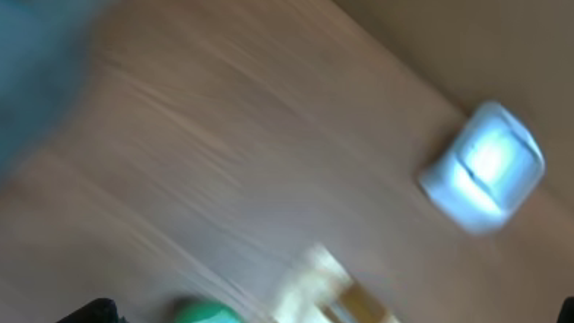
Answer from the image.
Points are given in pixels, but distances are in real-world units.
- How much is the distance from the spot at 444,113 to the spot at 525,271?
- Roughly 246 mm.
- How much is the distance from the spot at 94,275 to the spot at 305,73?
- Roughly 337 mm.
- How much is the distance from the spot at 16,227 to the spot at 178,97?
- Roughly 210 mm.
